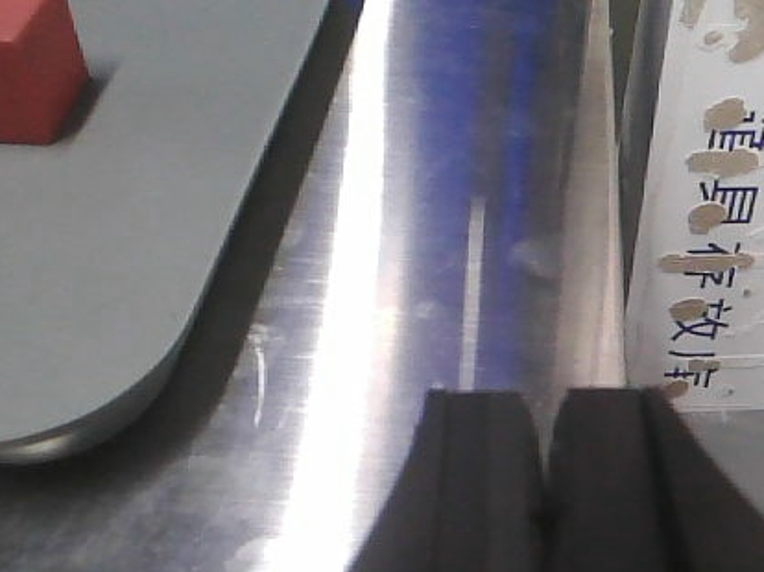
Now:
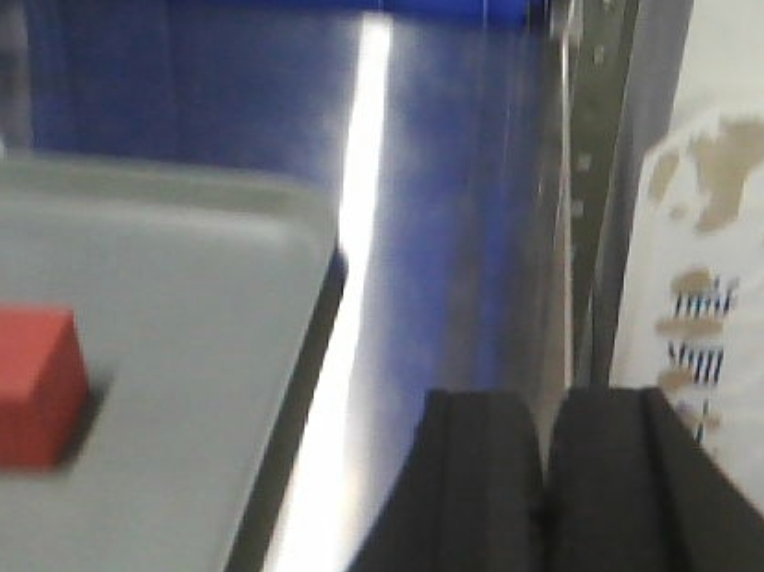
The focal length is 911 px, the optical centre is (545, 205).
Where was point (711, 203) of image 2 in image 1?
[747, 28]
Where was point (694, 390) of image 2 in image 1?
[726, 231]
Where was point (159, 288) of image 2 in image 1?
[162, 1]
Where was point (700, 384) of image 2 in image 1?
[732, 225]
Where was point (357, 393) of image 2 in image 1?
[376, 92]
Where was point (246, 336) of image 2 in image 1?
[255, 38]
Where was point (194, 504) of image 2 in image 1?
[204, 173]
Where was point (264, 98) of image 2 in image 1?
out of view
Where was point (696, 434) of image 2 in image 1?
[727, 276]
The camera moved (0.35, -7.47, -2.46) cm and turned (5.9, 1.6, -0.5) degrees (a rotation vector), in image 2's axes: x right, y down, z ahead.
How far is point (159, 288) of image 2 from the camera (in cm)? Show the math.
In image 1: (162, 1)
Lens distortion: small
Without the rotation = (162, 1) rotated by (-5.9, -1.6, 0.5) degrees = (140, 92)
Parallax in y = 92 - 288 = -196 px
Pixels from centre = 92 - 205 = -113 px
Depth = (focal length * move down - pixels from centre * move ahead) / parallax = (911 * (-7.47) - (-113) * (-2.46)) / (-196) = (-6805.17 - 277.98) / (-196) = -7083.15 / (-196) = 36.1 cm
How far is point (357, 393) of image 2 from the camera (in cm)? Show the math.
In image 1: (376, 92)
Lens distortion: small
Without the rotation = (376, 92) rotated by (-5.9, -1.6, 0.5) degrees = (351, 184)
Parallax in y = 184 - 393 = -209 px
Pixels from centre = 184 - 205 = -21 px
Depth = (focal length * move down - pixels from centre * move ahead) / parallax = (911 * (-7.47) - (-21) * (-2.46)) / (-209) = (-6805.17 - 51.66) / (-209) = -6856.83 / (-209) = 32.8 cm
